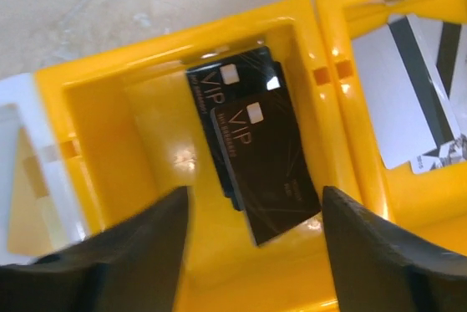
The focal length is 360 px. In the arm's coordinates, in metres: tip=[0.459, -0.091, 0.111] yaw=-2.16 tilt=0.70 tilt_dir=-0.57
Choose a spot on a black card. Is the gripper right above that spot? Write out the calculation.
Black card: at (255, 120)
Where the gripper would land: (259, 164)
Offset right in the image ≈ -0.003 m
Offset up in the image ≈ 0.026 m
Image right, in the arm's axes = (cos(yaw), sin(yaw)) = (cos(-2.16), sin(-2.16)) = (-0.556, -0.831)
Image up, in the arm's axes = (-sin(yaw), cos(yaw)) = (0.831, -0.556)
Move = offset right · image right + offset up · image up = -0.003 · (-0.556, -0.831) + 0.026 · (0.831, -0.556) = (0.023, -0.012) m
New position = tip + move = (0.459, -0.091) + (0.023, -0.012) = (0.482, -0.103) m
Length of the move = √(0.023² + (-0.012)²) = 0.026 m
Lined up (within 0.02 m)? 0.026 ≥ 0.02, so no
